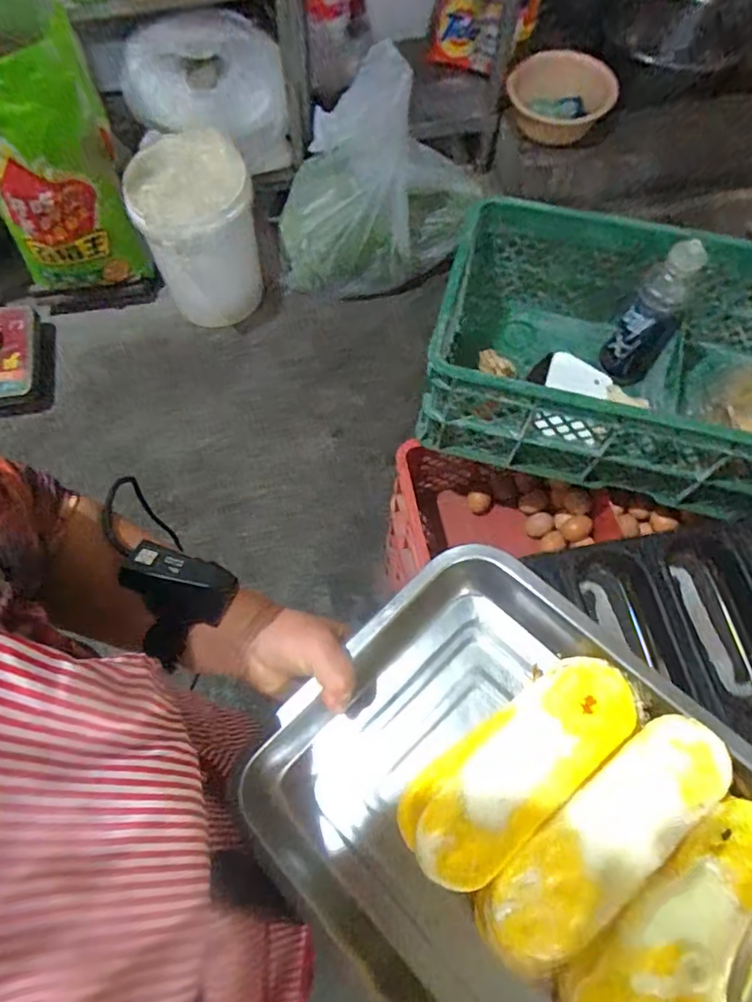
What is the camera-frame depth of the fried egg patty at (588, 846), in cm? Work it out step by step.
Edges: (714, 733), (499, 955)
True size across the view ≈ 16.7 cm
Apparent size = sqrt((714 - 499)^2 + (955 - 733)^2) = 309 px
Focal length ≈ 580 px
Distance from the camera = focal length * true size / apparent size = 580 * 16.7 / 309 = 31.3 cm
